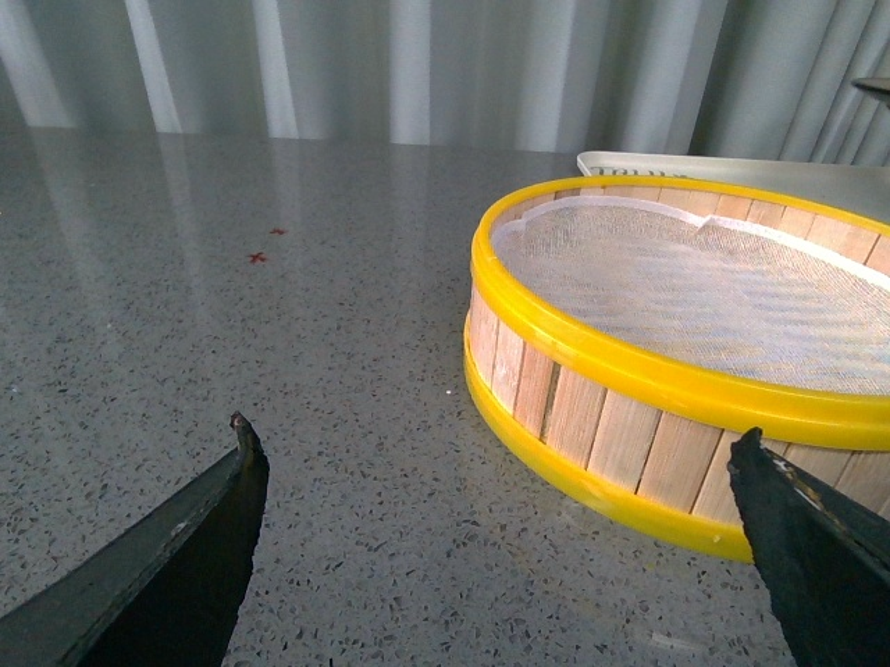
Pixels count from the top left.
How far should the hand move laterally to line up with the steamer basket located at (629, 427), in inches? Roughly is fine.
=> 2in right
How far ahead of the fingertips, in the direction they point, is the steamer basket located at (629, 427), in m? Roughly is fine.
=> 0.06m
